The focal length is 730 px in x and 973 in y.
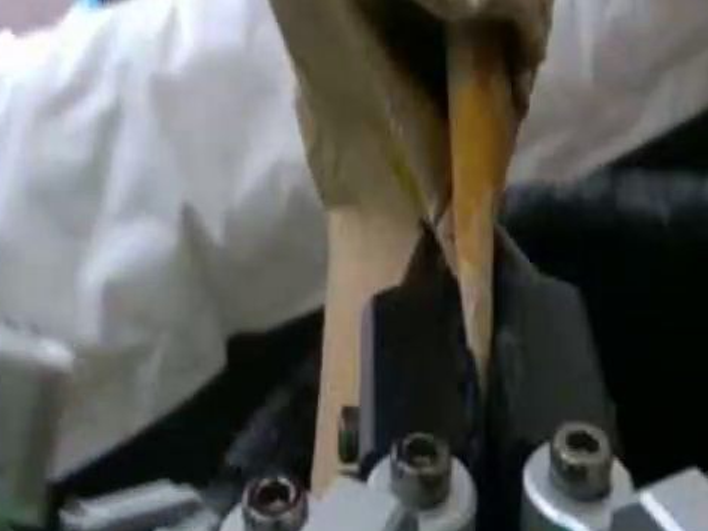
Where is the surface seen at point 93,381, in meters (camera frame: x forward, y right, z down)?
(0.567, -0.199, 0.067)

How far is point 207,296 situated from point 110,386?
0.296 feet

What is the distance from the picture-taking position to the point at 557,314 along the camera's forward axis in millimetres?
114

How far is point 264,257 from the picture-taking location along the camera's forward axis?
587 millimetres

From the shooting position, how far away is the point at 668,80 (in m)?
0.65

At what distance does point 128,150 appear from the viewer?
557 mm

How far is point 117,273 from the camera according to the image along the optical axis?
0.56 metres

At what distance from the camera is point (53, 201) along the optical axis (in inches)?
21.77

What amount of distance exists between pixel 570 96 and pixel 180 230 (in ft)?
1.13

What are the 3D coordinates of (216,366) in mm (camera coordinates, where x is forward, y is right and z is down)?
(603, -112, 62)

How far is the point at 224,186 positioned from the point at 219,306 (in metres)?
0.07

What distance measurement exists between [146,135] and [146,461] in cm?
20.8

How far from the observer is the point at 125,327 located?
56.4 centimetres

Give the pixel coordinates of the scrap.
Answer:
[371, 5]

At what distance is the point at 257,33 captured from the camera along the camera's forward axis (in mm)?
587
